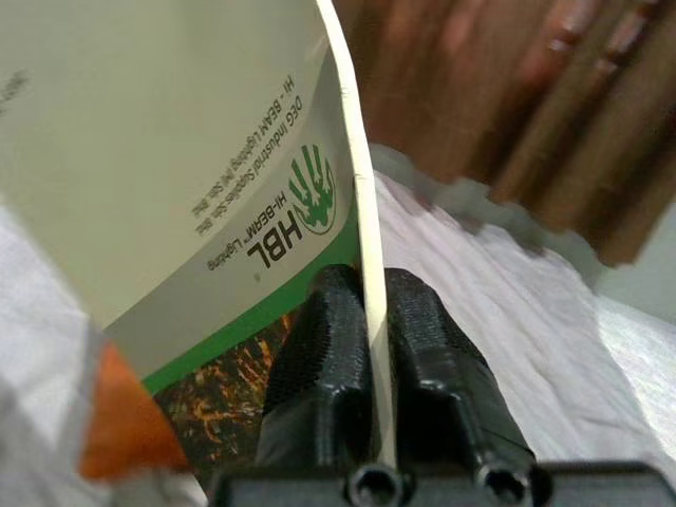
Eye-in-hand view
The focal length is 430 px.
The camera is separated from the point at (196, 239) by 14.9 cm.
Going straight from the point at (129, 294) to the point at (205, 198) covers 6.4 cm.
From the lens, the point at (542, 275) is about 90.0 cm away.
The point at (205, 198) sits 14.3 cm from the camera.
